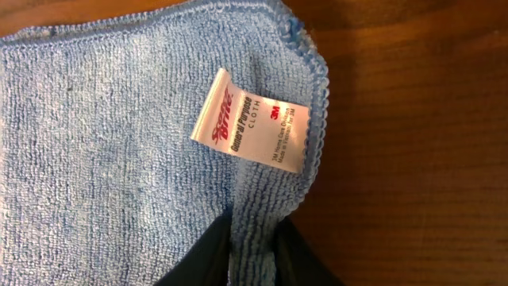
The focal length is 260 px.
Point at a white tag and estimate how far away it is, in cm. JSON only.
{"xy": [250, 119], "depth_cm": 8.9}
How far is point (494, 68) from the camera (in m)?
0.081
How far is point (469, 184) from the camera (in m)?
0.082
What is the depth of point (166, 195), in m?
0.097
